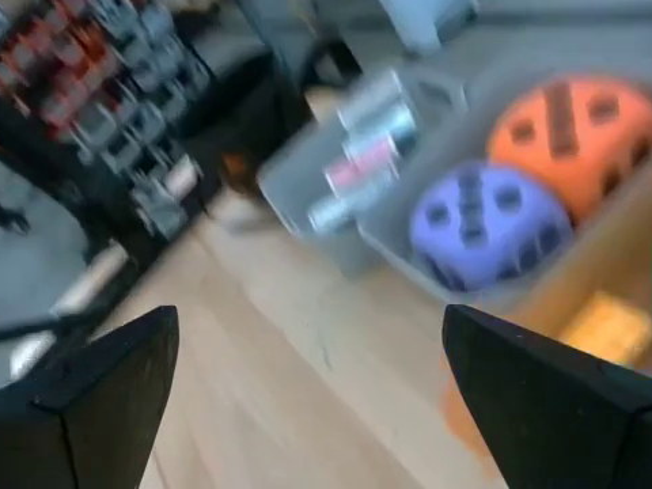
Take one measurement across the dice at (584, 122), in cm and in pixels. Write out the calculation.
Real size ~ 8.7 cm
Edges: (540, 181), (617, 79)
Size in the image = sqrt((617 - 540)**2 + (181 - 79)**2) = 128 px
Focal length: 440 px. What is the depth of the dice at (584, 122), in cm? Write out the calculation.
Distance = focal length * real size / size in the image = 440 * 8.7 / 128 = 29.9 cm
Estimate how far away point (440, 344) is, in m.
0.345
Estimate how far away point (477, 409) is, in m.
0.091
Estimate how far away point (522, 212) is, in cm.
27.5
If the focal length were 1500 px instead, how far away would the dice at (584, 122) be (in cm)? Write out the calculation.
Distance = focal length * real size / size in the image = 1500 * 8.7 / 128 = 102.0 cm
